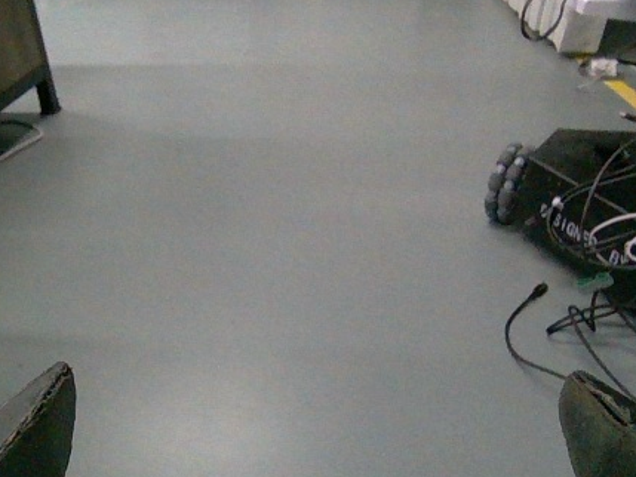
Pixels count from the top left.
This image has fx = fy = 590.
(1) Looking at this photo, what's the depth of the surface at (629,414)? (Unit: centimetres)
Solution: The surface at (629,414) is at a depth of 8.8 centimetres.
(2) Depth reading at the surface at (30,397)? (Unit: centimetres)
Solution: Measured from the camera, the surface at (30,397) is 8.2 centimetres away.
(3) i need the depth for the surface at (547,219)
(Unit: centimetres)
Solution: The camera sees the surface at (547,219) at a depth of 102.1 centimetres.
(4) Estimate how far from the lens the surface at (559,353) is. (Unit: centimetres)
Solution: The picture puts the surface at (559,353) at a depth of 87.5 centimetres.
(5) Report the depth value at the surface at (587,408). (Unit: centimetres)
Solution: The camera is separated from the surface at (587,408) by 9.5 centimetres.
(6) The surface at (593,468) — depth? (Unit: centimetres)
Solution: From where the picture was taken, the surface at (593,468) is about 9.3 centimetres away.
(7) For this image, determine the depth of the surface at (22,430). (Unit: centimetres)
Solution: The depth of the surface at (22,430) is 7.6 centimetres.
